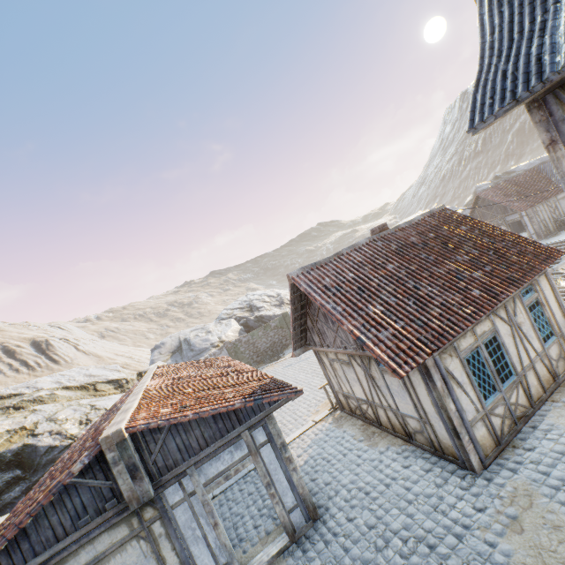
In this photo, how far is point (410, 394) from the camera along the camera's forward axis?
24.5ft

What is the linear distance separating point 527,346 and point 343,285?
524 centimetres

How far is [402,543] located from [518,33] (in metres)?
10.1

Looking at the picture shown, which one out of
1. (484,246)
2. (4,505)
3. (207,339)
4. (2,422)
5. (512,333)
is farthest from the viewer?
(207,339)

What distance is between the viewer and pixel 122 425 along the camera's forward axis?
233 inches

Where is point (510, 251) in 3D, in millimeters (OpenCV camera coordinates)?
(7466, -1025, 9242)

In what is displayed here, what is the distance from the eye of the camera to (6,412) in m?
16.4

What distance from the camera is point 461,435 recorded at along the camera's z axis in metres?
6.49

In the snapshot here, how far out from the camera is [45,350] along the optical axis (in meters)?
40.7

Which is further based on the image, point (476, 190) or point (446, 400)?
point (476, 190)

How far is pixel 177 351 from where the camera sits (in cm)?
2855

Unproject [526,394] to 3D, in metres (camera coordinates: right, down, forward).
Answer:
(6.40, 2.93, 7.41)

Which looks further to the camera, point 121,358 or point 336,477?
point 121,358

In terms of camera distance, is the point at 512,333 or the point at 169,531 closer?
the point at 169,531

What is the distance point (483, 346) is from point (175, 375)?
1147 cm

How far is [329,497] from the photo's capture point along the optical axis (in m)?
7.75

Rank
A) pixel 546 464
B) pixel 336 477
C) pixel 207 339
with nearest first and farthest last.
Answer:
pixel 546 464 → pixel 336 477 → pixel 207 339

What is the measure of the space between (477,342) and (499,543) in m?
3.91

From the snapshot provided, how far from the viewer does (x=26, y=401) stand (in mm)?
17219

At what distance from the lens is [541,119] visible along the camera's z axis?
495cm

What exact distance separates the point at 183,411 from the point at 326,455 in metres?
5.46

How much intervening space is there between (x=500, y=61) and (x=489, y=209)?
26949mm

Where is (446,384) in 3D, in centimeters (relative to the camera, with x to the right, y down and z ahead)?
(379, 236, 654)
